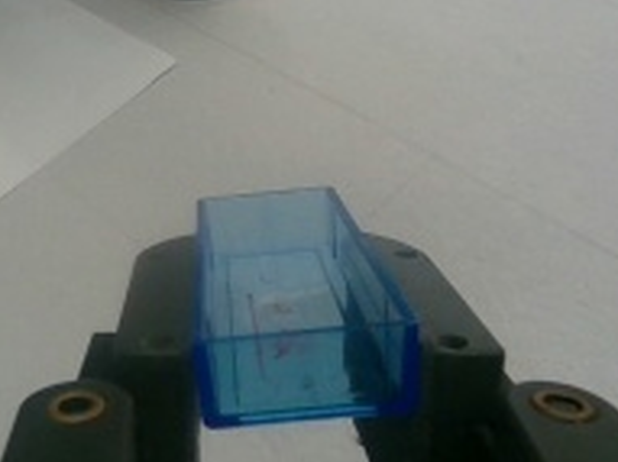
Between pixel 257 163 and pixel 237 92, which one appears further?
pixel 237 92

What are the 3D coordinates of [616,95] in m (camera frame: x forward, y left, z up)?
(0.263, -0.105, 0.047)

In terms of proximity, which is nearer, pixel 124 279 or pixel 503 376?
pixel 503 376

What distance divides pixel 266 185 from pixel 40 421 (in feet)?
0.586

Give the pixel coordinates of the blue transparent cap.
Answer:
[299,308]

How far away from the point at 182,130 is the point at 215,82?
28 mm

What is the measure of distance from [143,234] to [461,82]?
0.129 metres

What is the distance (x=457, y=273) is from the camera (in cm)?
21.8

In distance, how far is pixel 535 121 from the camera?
256mm

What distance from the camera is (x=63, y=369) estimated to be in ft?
0.651

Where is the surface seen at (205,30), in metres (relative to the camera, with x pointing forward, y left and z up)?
(0.292, 0.044, 0.083)

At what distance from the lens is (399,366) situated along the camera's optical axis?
0.256ft

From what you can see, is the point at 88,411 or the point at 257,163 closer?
the point at 88,411

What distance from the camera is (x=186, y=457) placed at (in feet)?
0.249

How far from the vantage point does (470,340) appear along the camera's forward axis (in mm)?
78

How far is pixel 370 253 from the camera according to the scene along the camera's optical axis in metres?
0.094

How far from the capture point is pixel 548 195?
9.27 inches

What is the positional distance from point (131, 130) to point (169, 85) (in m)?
0.027
